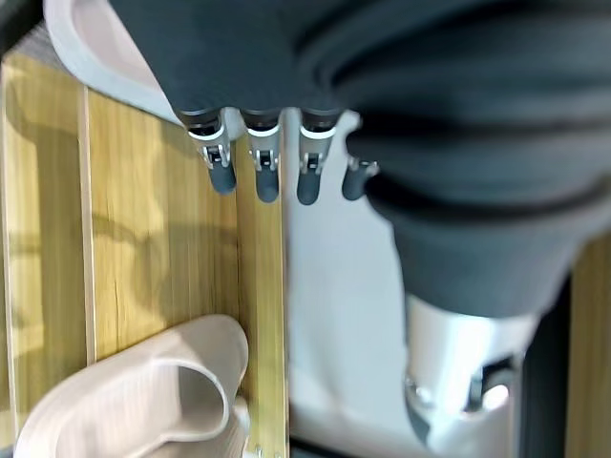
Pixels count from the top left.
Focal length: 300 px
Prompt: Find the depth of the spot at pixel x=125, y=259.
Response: about 28.2 centimetres

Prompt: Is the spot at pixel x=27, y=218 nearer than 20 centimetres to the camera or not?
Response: no

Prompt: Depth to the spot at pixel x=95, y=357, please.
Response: about 25.1 centimetres

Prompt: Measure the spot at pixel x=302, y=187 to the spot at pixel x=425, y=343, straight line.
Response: about 12.2 centimetres

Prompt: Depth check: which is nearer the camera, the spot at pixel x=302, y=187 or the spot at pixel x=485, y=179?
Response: the spot at pixel x=485, y=179

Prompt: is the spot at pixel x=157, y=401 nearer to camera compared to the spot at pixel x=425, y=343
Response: no

